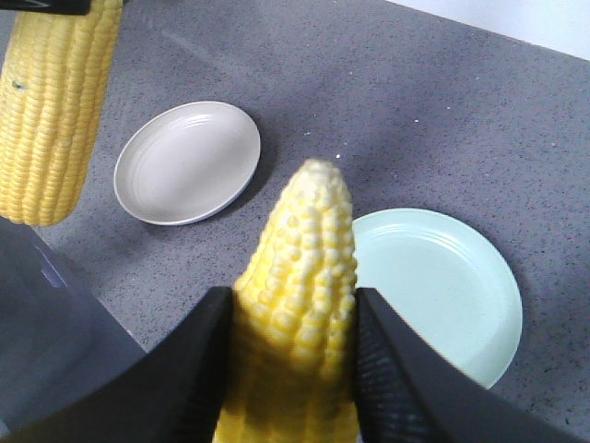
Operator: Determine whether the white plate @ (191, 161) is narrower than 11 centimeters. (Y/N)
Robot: N
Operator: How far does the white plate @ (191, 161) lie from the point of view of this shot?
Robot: I'd estimate 61.4 centimeters.
